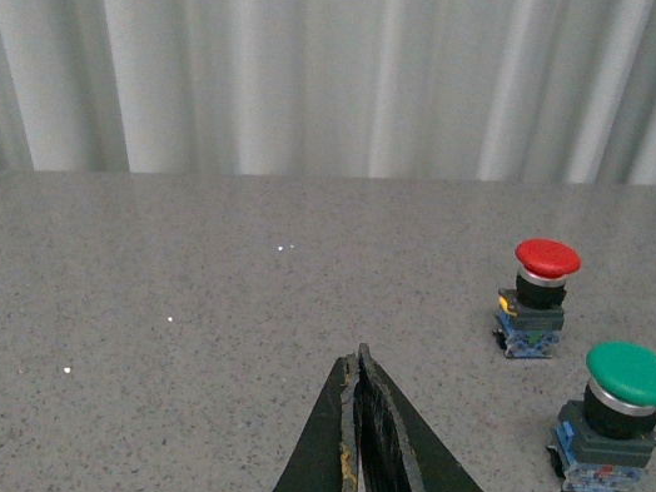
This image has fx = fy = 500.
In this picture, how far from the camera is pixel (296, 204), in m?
0.564 m.
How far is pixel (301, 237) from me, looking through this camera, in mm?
493 mm.
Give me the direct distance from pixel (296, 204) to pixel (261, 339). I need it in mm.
240 mm.
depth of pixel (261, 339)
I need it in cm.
35.2 cm.
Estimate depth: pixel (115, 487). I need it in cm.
24.5 cm.
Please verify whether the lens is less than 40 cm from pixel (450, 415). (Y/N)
Y.
